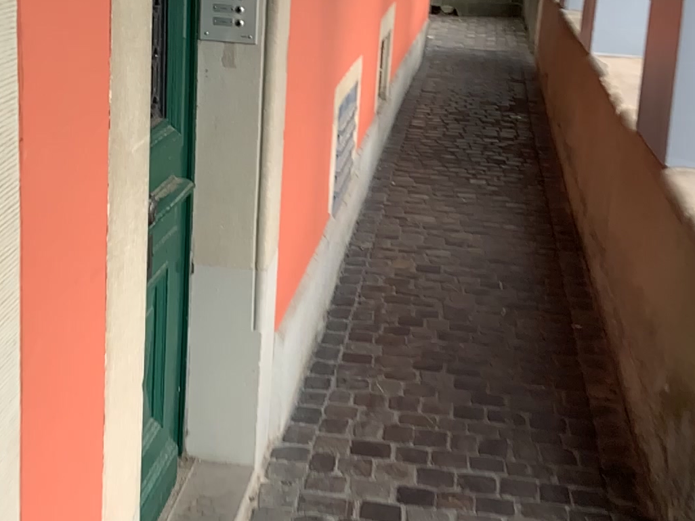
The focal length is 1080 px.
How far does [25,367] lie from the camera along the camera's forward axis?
3.65ft

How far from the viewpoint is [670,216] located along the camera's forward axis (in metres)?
2.72

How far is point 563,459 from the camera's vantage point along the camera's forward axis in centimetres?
295

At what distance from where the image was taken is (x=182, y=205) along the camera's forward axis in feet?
8.05

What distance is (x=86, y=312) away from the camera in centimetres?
126

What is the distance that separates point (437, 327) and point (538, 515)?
3.62ft

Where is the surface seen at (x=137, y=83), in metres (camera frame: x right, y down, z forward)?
(-0.27, -0.23, 1.40)

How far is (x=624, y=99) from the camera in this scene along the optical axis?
4.03 metres

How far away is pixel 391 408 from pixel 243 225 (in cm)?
83

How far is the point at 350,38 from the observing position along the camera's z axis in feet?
12.8

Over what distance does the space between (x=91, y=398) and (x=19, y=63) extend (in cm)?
48

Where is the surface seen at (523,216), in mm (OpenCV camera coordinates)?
(810, -207, 4990)

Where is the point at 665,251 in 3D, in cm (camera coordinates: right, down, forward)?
(81, -2, 276)

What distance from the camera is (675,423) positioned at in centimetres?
253

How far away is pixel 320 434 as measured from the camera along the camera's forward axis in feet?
9.77
